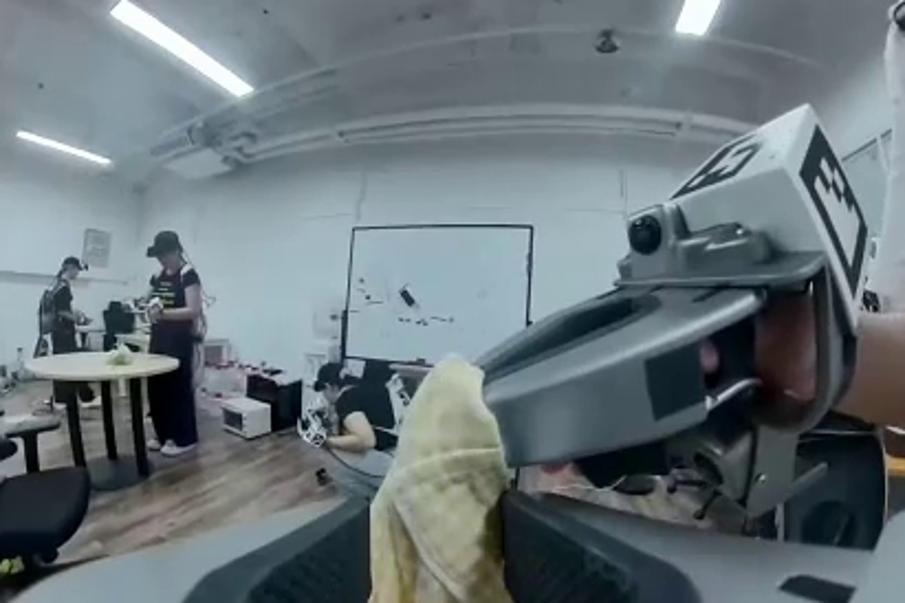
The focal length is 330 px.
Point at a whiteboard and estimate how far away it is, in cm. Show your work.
Position in the image: (432, 293)
Opposite edges: (349, 293), (529, 293)
Apparent size = 529 - 349 = 180 px
Physical size ~ 118.6 cm
Depth = focal length * physical size / apparent size = 330 * 118.6 / 180 = 217.4 cm
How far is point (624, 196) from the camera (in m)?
2.568
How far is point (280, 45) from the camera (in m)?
2.306
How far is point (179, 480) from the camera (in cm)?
172.3
